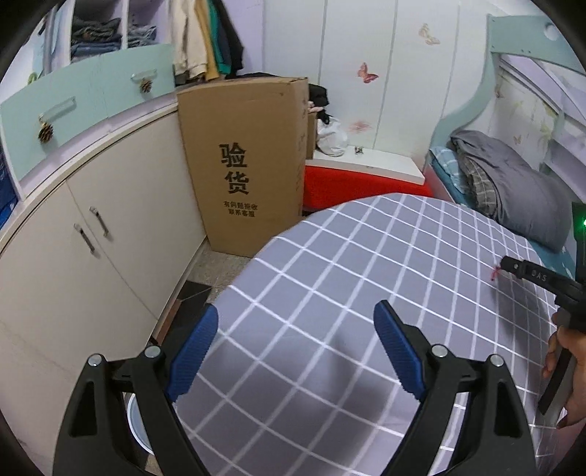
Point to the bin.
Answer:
(137,421)

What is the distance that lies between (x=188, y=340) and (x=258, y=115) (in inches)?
29.01

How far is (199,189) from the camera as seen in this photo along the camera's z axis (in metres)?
0.905

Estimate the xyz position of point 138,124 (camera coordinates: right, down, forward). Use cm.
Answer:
(-49.9, -38.5, 51.4)

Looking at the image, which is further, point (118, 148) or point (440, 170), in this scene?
point (440, 170)

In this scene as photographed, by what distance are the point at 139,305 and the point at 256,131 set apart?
761 mm

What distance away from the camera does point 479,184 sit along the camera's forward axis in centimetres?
75.3

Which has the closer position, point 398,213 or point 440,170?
point 398,213

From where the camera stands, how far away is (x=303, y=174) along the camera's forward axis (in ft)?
3.414

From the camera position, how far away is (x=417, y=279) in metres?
0.205

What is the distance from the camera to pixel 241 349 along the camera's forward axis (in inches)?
6.06

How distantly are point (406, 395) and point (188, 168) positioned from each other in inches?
40.10

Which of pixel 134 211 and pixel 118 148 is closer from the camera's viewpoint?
pixel 118 148

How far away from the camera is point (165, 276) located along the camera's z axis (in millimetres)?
831

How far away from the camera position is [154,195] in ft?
2.252

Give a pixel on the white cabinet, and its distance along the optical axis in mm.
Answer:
(110, 249), 514 mm

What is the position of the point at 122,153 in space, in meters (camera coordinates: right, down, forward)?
(-0.519, -0.276, 0.488)

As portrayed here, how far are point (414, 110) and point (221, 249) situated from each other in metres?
1.422

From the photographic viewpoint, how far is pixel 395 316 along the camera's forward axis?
3.72 inches

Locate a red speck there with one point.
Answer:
(495, 273)
